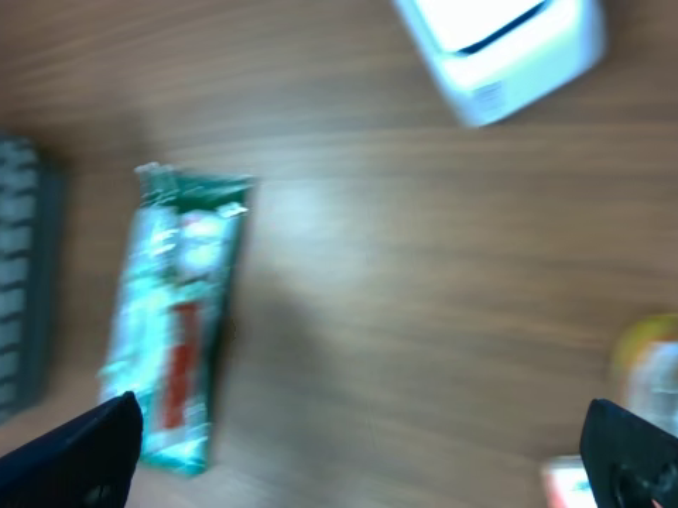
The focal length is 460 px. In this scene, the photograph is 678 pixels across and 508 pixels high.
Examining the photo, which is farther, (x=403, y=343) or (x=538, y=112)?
(x=403, y=343)

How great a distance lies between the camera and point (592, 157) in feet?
0.991

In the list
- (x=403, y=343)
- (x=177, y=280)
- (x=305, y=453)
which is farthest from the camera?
(x=177, y=280)

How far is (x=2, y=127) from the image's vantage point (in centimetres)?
66.8

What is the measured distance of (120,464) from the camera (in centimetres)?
8.9

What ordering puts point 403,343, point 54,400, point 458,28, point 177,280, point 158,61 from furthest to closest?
point 54,400 → point 158,61 → point 177,280 → point 403,343 → point 458,28

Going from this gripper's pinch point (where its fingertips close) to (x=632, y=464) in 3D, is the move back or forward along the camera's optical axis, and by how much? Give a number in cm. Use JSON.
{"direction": "back", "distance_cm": 1.9}

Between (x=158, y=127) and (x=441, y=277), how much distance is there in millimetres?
357

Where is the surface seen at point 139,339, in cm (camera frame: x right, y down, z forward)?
(-18.8, 8.1, 44.1)

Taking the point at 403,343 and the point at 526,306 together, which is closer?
the point at 526,306

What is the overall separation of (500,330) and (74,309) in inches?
19.42

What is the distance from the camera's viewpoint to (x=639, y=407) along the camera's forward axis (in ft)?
0.918

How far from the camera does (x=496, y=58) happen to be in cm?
27.8

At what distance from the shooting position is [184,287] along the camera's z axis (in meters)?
0.435

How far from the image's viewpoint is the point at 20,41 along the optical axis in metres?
0.662

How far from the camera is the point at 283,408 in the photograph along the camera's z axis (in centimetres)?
40.9

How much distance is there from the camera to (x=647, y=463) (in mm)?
71

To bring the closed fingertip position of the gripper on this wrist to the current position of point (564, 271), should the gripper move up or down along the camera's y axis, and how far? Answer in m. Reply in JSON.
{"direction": "up", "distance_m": 0.023}

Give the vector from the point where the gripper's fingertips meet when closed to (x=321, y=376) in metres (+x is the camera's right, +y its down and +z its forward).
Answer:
(-0.019, 0.070, 0.298)

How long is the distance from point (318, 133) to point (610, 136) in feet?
0.761

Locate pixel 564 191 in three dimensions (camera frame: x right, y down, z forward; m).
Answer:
(0.157, -0.044, 0.309)

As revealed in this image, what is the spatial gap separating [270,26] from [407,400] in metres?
0.367

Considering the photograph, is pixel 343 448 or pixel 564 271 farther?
pixel 343 448

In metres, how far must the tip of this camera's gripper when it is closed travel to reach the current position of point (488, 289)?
0.258

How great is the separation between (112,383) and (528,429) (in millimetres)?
402

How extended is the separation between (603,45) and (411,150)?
0.151m

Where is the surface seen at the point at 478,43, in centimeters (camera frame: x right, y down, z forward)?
(8.7, -13.1, 27.9)
